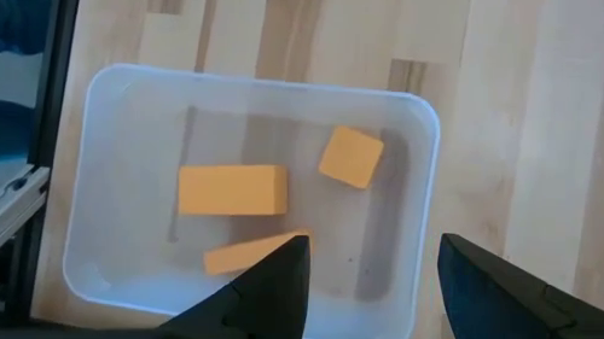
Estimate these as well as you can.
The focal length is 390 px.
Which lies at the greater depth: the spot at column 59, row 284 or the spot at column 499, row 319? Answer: The spot at column 59, row 284.
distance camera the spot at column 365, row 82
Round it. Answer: 26 cm.
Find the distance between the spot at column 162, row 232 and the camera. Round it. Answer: 27 cm.
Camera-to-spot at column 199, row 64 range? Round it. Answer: 28 cm.
